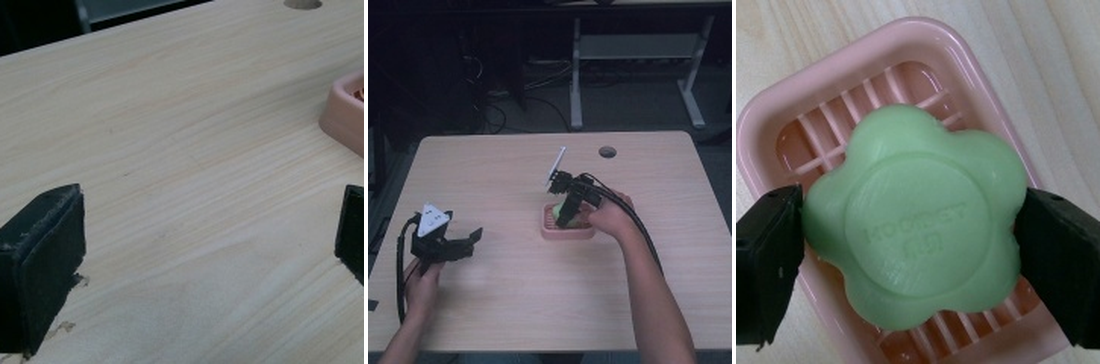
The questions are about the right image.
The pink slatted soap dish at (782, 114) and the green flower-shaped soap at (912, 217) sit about 6 cm from each other.
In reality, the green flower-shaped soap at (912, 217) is 5 cm wide.
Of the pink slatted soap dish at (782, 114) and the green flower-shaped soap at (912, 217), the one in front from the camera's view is the green flower-shaped soap.
